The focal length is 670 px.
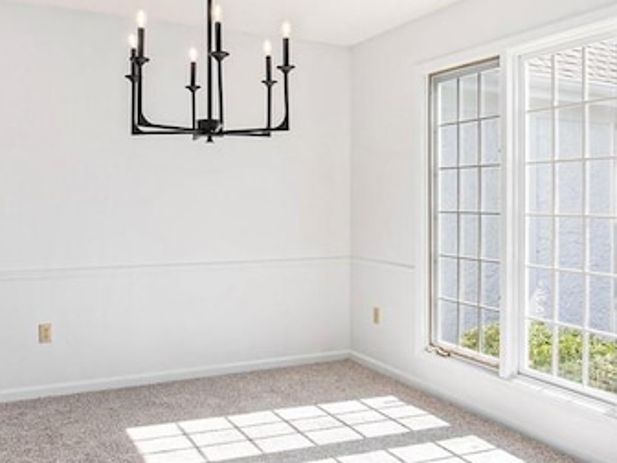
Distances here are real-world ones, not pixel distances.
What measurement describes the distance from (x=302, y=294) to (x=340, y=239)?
21.4 inches

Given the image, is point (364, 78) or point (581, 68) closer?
point (581, 68)

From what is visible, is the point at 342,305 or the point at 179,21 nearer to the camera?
the point at 179,21

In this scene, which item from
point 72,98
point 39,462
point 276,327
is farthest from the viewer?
point 276,327

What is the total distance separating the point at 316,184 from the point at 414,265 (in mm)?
1072

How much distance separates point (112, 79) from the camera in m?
4.40

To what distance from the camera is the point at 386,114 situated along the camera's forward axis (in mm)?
4880

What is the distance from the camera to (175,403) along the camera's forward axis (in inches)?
166

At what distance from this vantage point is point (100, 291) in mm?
4445

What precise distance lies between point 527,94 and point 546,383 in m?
1.60

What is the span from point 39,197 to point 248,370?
1.93m

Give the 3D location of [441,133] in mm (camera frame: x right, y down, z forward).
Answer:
(887, -662, 4486)

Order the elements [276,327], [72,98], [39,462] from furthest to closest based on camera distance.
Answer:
[276,327], [72,98], [39,462]

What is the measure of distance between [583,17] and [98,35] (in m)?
2.95

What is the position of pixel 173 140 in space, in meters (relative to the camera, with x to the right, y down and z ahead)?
(-0.95, -0.64, 4.62)

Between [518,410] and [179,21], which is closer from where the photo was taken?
[518,410]

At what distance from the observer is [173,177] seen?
4645mm

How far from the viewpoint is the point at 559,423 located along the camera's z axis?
11.5 ft

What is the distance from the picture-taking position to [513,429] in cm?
377

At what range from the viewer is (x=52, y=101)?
167 inches

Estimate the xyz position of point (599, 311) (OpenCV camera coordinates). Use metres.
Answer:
(1.46, 0.40, 3.43)

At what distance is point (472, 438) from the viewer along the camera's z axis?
3660 mm

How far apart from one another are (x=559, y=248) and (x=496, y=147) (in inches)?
29.1
